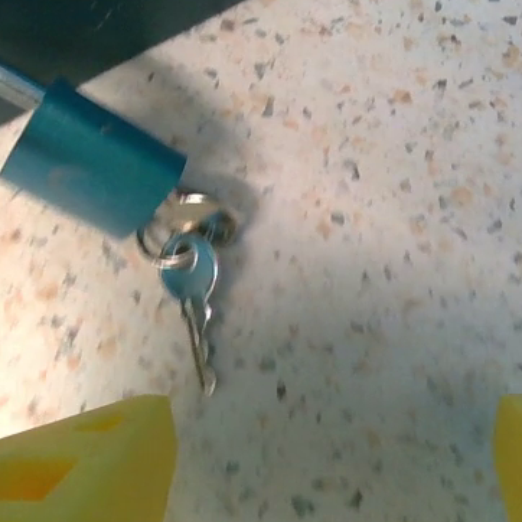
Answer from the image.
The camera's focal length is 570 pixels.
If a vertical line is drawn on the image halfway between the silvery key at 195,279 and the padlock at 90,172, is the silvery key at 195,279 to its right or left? right
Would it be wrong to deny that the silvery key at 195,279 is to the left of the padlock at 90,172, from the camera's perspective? no
